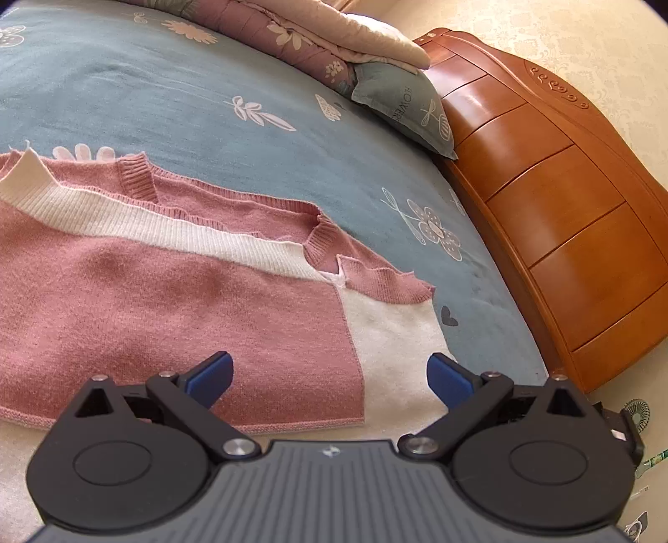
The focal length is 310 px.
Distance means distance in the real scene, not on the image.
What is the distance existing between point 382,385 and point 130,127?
1.121 feet

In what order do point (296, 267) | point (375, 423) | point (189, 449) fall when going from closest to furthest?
point (189, 449) < point (375, 423) < point (296, 267)

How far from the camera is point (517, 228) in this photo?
2.531 feet

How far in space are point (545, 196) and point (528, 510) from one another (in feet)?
3.11

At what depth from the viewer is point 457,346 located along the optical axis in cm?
39.2

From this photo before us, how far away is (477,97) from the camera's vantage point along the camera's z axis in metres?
0.95

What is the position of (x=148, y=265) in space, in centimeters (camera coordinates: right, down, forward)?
(-11.1, -1.4, 16.6)

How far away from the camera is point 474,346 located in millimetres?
423

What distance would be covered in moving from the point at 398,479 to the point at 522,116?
1.18 m

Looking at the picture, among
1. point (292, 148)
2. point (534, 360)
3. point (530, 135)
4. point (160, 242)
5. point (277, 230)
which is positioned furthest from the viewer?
point (530, 135)

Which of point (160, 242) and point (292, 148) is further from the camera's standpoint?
point (292, 148)

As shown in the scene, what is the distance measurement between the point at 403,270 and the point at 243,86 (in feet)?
1.34

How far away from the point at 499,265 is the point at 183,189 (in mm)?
805

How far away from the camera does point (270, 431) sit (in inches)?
6.39

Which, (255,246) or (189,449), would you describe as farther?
(255,246)

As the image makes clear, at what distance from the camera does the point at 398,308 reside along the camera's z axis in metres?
0.31

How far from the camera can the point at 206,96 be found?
35.5 cm

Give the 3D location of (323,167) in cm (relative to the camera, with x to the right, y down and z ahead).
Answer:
(-1.3, -17.7, 43.6)

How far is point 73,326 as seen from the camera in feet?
0.39

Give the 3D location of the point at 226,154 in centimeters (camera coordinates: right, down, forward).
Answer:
(-11.8, -14.8, 31.1)

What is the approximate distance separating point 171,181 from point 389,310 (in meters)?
0.23

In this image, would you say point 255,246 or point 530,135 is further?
point 530,135

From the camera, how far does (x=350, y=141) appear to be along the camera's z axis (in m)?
0.58
